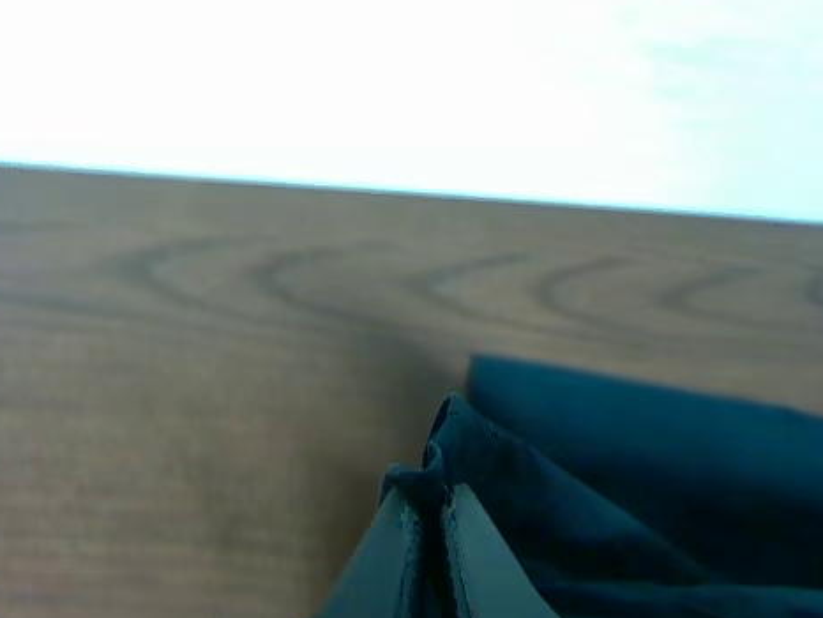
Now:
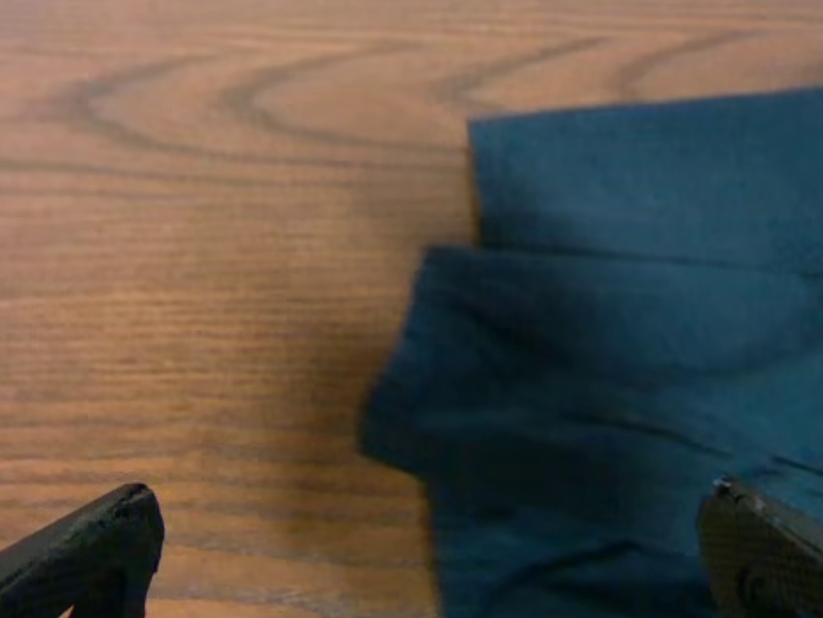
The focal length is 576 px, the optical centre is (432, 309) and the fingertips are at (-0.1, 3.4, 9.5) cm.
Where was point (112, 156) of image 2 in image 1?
[161, 308]
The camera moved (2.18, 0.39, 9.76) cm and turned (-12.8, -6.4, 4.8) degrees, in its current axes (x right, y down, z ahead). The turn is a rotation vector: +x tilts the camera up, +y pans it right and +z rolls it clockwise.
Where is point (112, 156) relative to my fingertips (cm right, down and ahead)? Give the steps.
Match in image 1: (161, 308)
Lens distortion: small
Corrected for the turn = (161, 308) rotated by (12.8, 6.4, -4.8) degrees = (227, 200)
Parallax in x = 227 − 112 = 115 px
Pixels from centre = 227 − 432 = -205 px
Depth = (focal length × move right − pixels from centre × move ahead) / parallax = (576 × 2.18 − (-205) × 9.76) / 115 = (1255.68 − (-2000.8)) / 115 = 3256.48 / 115 = 28.3 cm
Right of the camera ≈ -15.9 cm
Down from the camera ≈ -7.6 cm
From the fingertips = (right, down, depth) − fingertips = (-15.9, -7.6, 28.3) − (-0.1, 3.4, 9.5) = (-15.8, -11.0, 18.8) cm
Between the fingers? no
